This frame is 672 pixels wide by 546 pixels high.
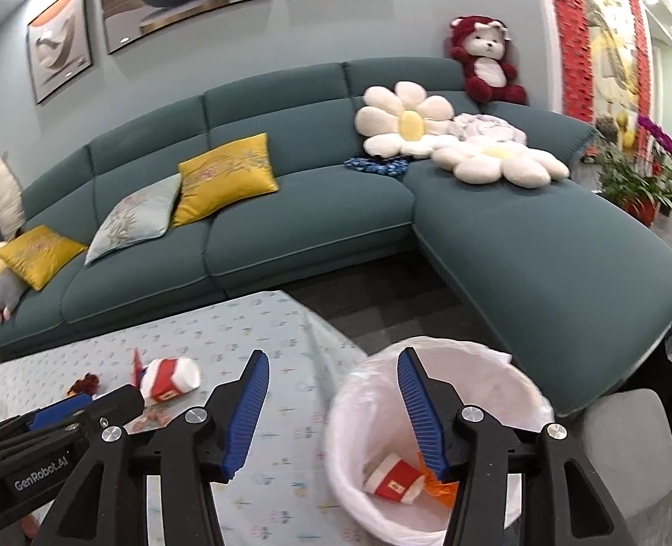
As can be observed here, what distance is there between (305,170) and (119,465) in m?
1.325

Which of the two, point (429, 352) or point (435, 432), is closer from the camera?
point (435, 432)

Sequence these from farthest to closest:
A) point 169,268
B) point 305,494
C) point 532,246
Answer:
point 169,268, point 532,246, point 305,494

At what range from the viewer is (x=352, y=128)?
51.29 inches

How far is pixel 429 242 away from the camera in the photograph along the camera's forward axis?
83.6 cm

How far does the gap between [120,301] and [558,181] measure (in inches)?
62.21

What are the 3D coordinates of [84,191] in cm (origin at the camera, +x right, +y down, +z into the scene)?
(-136.1, -45.9, 116.7)

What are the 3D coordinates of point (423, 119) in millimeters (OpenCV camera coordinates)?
(422, -743, 1276)

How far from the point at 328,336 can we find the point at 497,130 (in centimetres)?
125.4

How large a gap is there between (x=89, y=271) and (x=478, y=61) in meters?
2.177

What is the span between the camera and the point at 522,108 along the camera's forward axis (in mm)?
1185

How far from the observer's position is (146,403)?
342mm

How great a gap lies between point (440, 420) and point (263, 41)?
1.712 meters

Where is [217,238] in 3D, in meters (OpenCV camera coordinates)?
(-0.379, -0.112, 0.908)

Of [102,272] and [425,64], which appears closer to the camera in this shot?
[102,272]

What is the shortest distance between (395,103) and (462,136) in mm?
347

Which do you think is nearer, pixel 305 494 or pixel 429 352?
pixel 305 494

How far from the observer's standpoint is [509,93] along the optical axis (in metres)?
1.278

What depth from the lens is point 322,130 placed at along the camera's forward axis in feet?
4.217

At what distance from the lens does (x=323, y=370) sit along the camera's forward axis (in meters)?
0.424

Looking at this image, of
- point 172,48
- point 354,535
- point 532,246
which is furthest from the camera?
point 172,48

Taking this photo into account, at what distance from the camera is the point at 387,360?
0.355 meters

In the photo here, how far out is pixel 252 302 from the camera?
531mm
